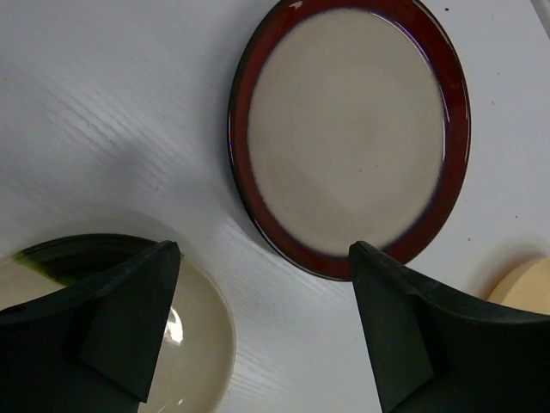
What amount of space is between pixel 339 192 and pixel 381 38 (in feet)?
0.38

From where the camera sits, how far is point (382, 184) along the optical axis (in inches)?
10.38

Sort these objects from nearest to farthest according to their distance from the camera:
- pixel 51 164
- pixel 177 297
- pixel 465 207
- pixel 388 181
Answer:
pixel 51 164 < pixel 177 297 < pixel 388 181 < pixel 465 207

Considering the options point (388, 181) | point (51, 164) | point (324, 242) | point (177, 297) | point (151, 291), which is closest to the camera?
point (151, 291)

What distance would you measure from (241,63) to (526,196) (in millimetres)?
327

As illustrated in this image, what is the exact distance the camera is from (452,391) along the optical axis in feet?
0.22

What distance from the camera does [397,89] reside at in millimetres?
257

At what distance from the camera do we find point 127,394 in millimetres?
102

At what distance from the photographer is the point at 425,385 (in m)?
0.08

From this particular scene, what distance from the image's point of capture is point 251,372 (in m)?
0.23

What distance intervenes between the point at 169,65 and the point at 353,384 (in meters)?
0.27

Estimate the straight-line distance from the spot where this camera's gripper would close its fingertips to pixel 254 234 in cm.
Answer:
7.5

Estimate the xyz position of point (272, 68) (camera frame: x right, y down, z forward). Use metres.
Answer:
(-0.003, -0.092, 0.215)

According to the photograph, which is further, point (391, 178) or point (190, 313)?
point (391, 178)

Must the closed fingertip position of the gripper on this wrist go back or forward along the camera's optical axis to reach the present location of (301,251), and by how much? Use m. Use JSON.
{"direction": "forward", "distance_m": 0.077}

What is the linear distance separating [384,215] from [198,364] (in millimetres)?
174

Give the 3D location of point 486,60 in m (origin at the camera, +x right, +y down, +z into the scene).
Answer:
(0.188, -0.136, 0.299)

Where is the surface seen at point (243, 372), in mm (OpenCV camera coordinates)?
(-24, 112, 233)

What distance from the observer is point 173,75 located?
192 millimetres

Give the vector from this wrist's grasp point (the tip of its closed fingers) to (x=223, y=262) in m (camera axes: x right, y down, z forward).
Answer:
(-0.029, 0.017, 0.068)

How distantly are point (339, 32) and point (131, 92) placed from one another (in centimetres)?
14.4

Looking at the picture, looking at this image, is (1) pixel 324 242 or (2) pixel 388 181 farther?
(2) pixel 388 181

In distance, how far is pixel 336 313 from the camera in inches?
10.25

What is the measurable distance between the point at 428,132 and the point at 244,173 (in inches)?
6.59

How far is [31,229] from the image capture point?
173 millimetres

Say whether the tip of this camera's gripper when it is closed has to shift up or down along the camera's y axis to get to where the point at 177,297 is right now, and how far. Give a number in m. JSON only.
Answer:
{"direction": "down", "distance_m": 0.035}

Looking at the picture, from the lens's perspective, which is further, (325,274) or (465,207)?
(465,207)
